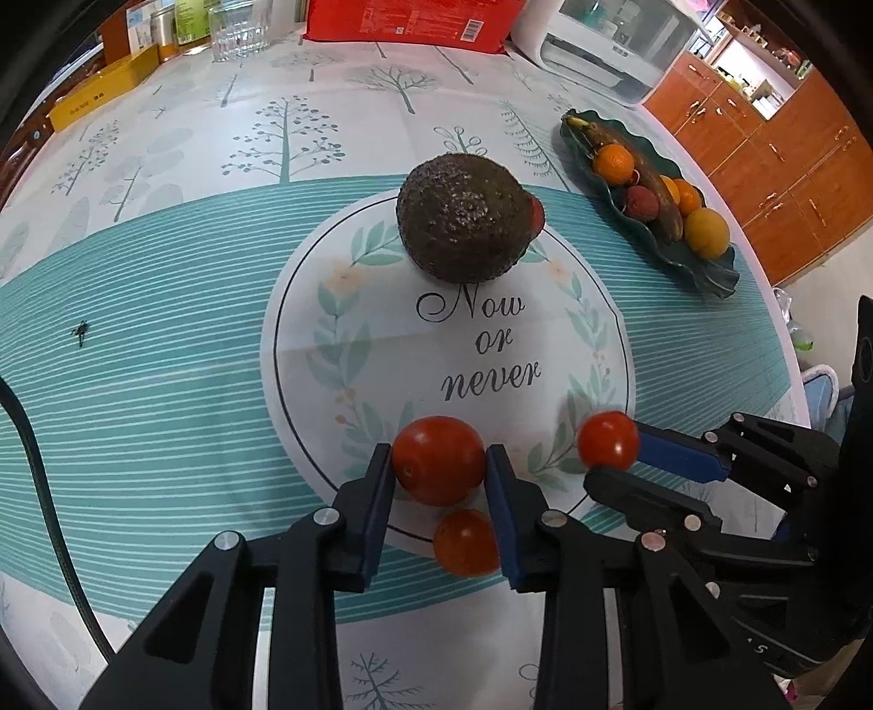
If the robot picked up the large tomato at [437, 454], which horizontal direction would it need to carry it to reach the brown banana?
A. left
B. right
B.
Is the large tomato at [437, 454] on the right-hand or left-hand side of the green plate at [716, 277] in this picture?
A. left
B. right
A.
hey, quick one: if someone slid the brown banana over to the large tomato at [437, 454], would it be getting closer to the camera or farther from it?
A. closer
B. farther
A.
